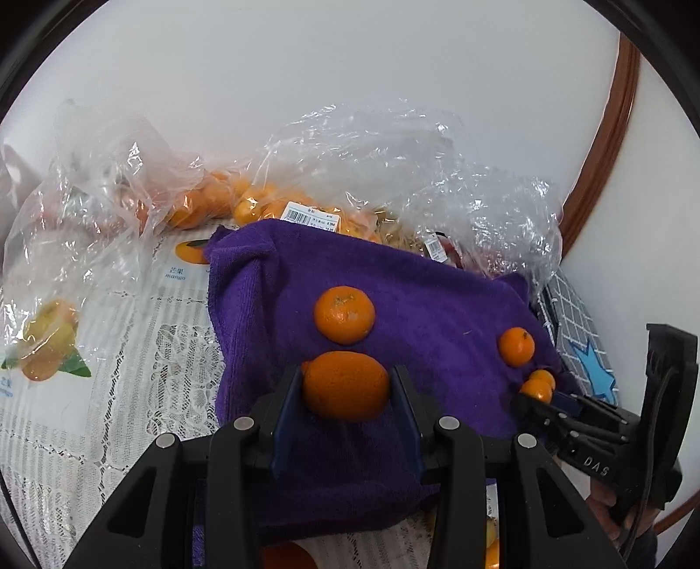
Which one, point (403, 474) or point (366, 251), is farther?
point (366, 251)

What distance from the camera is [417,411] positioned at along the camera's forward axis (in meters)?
0.085

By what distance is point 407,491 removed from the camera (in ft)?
0.308

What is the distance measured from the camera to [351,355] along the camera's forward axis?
0.117 meters

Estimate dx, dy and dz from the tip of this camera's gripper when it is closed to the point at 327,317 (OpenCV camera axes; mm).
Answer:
(-12, -26, 44)

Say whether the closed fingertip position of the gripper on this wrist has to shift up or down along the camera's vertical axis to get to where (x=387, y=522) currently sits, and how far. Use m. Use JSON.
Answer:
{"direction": "down", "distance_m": 0.076}

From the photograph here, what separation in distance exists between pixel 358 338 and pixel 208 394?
0.104m

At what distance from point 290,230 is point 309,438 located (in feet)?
0.541

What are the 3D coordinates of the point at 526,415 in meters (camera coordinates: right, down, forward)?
(0.153, 0.095, 0.176)

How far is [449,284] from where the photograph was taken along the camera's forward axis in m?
0.289

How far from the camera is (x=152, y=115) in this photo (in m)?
0.206

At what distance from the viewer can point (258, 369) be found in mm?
125

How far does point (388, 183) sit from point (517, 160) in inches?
12.35

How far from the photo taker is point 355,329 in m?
0.176

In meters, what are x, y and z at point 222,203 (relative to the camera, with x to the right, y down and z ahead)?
(-0.131, -0.106, 0.250)

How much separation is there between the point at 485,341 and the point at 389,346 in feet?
0.400

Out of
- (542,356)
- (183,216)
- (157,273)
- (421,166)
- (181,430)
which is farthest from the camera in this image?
(421,166)

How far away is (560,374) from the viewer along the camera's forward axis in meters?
0.227

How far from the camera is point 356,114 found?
25.9 cm

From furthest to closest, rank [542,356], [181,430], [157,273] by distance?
[542,356], [157,273], [181,430]

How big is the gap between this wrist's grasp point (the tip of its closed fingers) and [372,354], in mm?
64

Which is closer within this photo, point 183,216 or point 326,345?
point 326,345

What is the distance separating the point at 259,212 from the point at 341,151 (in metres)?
0.125

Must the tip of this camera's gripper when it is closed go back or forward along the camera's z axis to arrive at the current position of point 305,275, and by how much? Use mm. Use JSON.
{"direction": "forward", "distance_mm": 96}

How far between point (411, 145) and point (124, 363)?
38.0 centimetres

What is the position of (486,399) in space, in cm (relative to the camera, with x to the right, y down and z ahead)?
(12.0, 8.2, 19.7)

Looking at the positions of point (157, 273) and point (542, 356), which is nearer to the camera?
point (157, 273)
